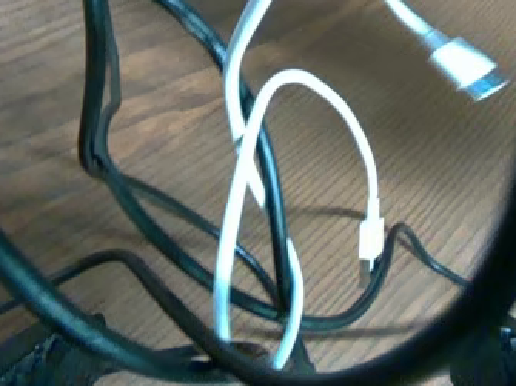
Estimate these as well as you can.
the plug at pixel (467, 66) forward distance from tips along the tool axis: 306 millimeters
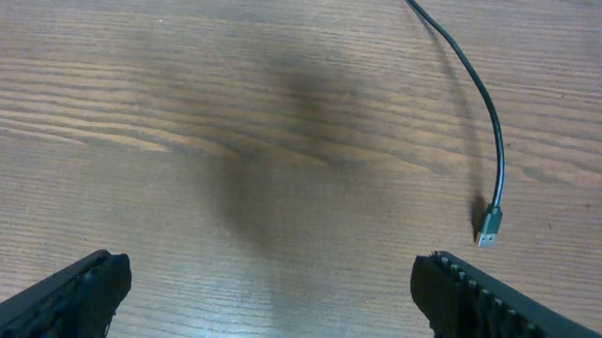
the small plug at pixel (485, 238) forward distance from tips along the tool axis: 136 millimeters
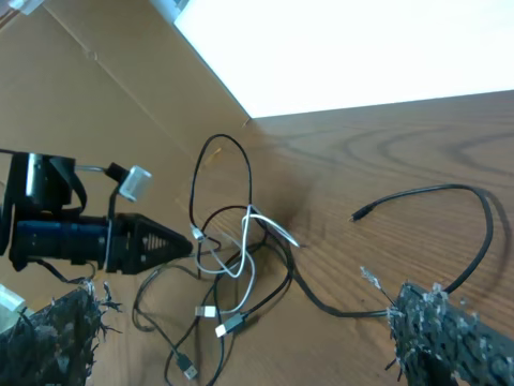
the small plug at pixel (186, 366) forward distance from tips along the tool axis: 243 millimeters
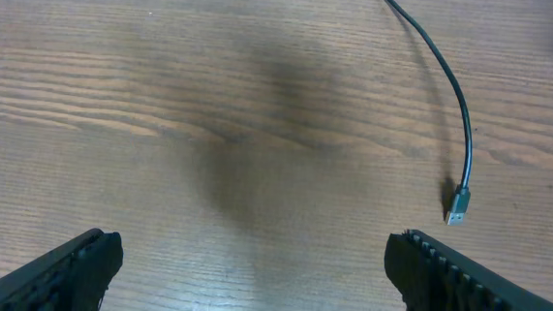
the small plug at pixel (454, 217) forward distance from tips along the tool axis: 135 millimeters
